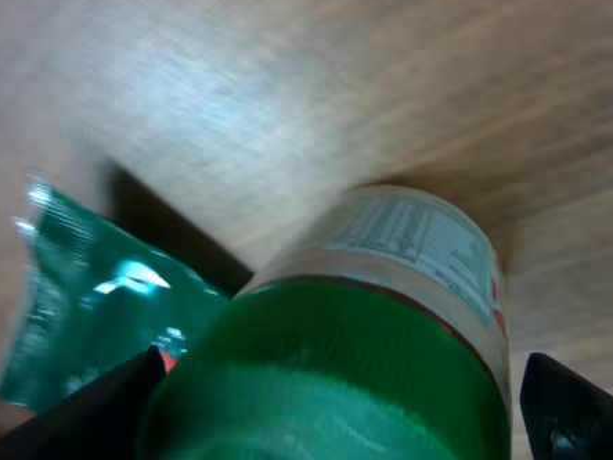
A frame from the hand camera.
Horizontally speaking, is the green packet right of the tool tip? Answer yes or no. no
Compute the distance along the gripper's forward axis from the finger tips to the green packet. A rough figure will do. 3 in
